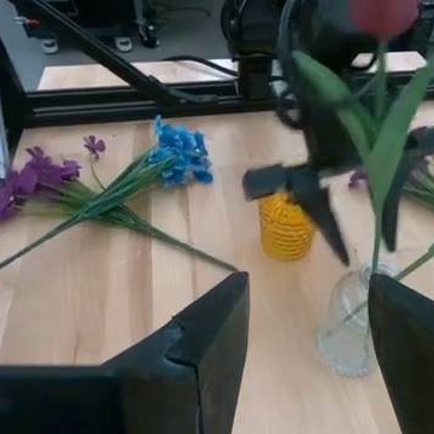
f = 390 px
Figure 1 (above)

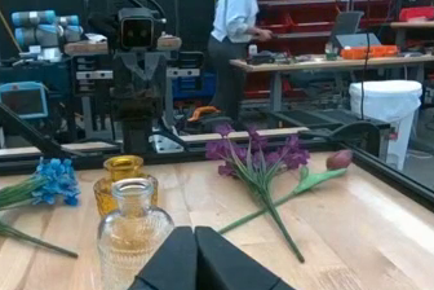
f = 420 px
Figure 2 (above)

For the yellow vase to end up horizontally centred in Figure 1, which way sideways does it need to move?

Left.

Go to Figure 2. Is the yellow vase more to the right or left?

Left.

